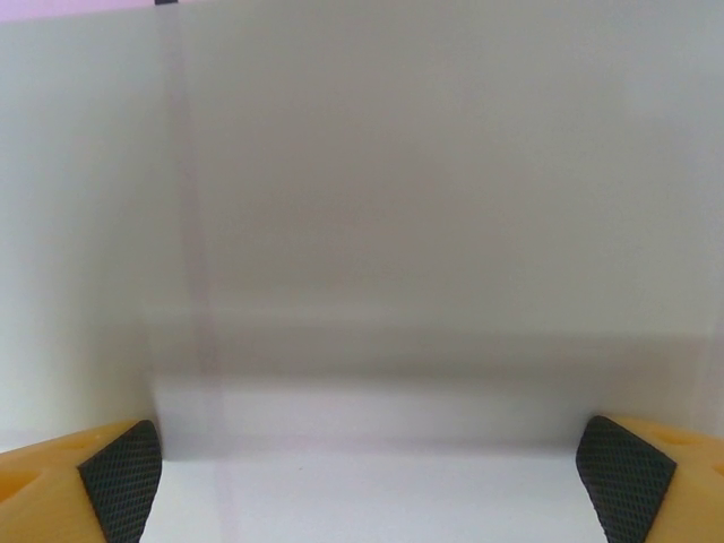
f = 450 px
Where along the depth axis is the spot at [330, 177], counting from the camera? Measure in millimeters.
80
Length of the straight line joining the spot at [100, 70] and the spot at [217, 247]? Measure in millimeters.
36
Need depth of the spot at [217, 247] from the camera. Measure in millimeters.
84
